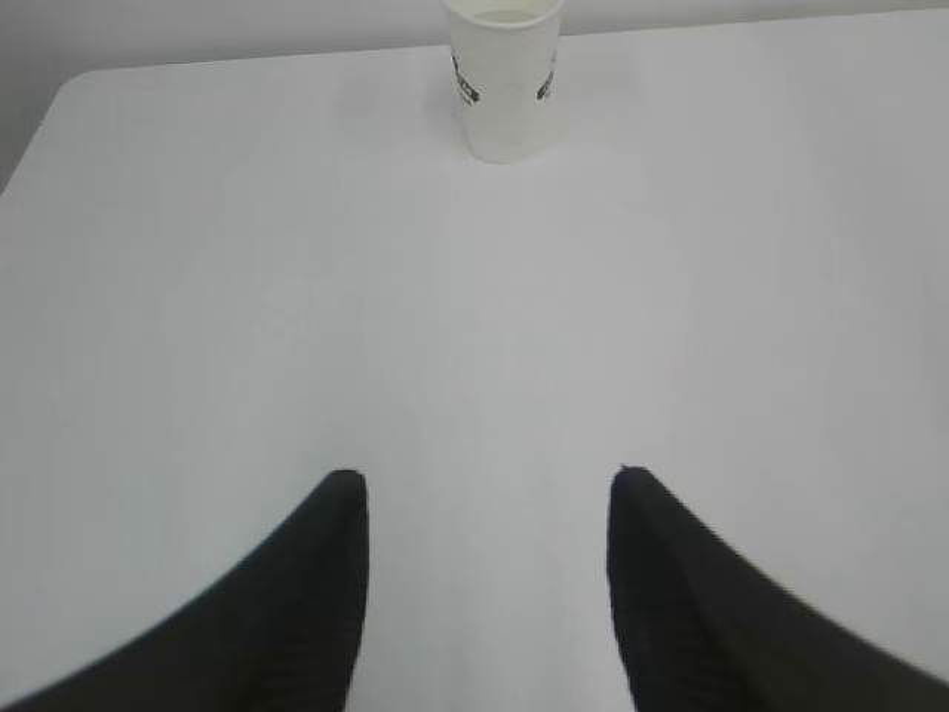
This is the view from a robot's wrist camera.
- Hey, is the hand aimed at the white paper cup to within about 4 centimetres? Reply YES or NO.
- NO
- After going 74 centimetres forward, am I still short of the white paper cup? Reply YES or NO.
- NO
